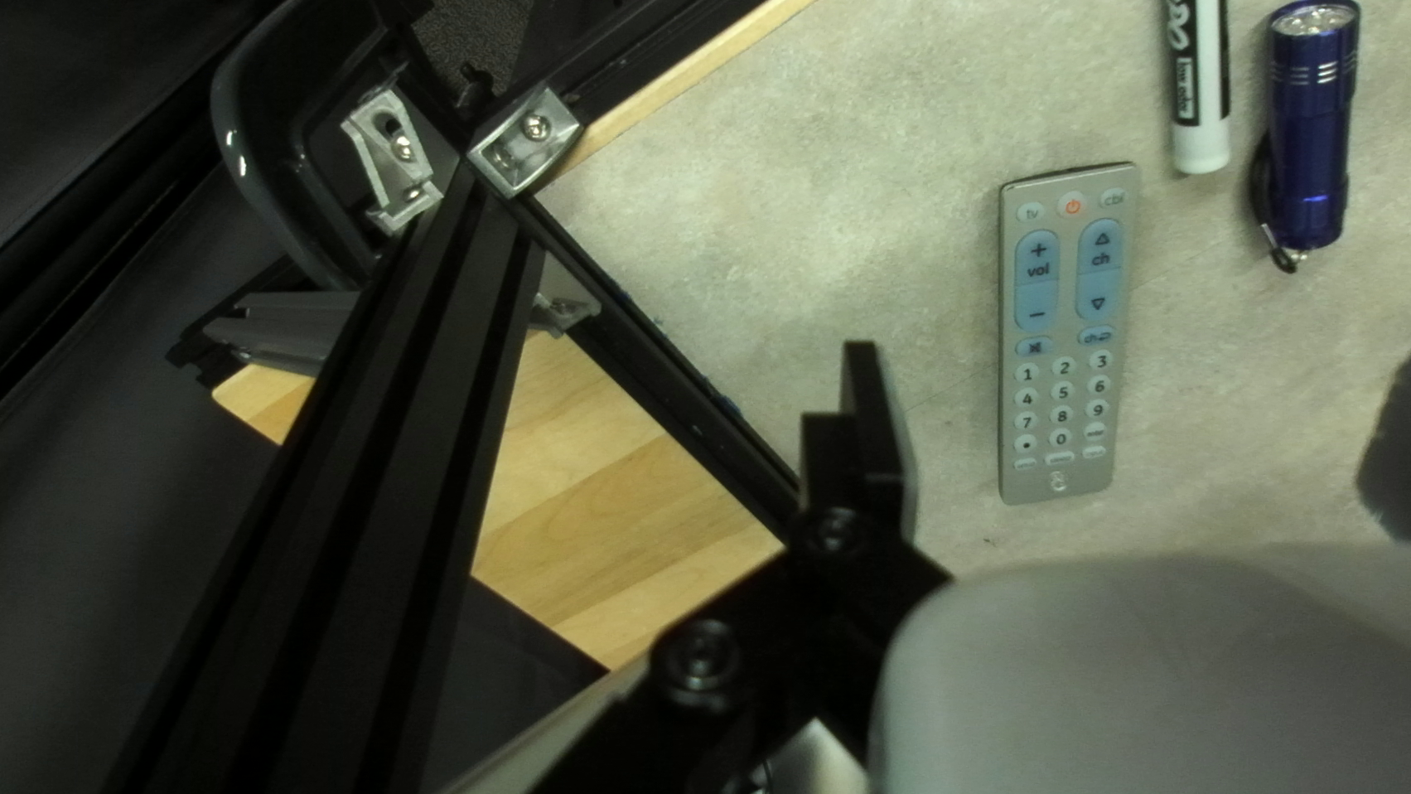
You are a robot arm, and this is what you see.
In a mirrored copy of this image, which would be further left, the blue flashlight or the remote control? Answer: the blue flashlight
If arms enter from the left and right edges of the photo and the nearer arm always does the grasp, should the right arm take the blue flashlight? Answer: yes
To tow the remote control toward the nearer side edge of the picture, do you pull it right? Answer: yes
